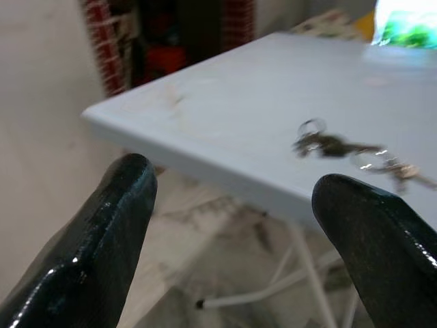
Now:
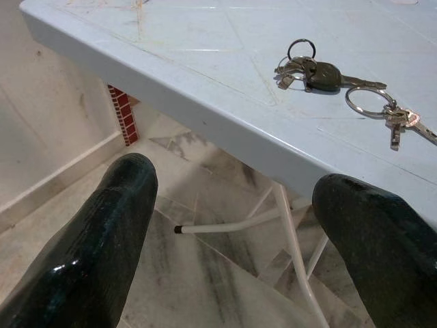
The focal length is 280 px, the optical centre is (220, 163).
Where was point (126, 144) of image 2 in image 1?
hidden
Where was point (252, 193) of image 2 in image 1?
[270, 259]
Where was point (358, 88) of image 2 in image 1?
[363, 151]
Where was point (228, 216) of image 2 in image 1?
[249, 286]
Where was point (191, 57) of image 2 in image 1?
[225, 139]
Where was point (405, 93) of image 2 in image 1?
[398, 152]
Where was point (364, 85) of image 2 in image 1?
[367, 148]
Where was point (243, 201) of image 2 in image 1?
[262, 269]
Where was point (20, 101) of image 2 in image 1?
[49, 188]
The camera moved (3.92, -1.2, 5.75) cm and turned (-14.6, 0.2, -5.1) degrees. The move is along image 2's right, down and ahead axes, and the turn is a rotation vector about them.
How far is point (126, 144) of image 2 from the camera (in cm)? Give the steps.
In image 1: hidden, so can't triangulate
Depth by eye ≈ 112.3 cm
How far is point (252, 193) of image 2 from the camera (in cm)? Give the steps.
In image 1: (270, 259)
Lens distortion: small
With the camera's turn undone = (270, 259) rotated by (14.6, -0.2, 5.1) degrees = (261, 188)
Parallax in x = 261 - 252 = 9 px, too small to triangulate
Depth by eye ≈ 100.5 cm
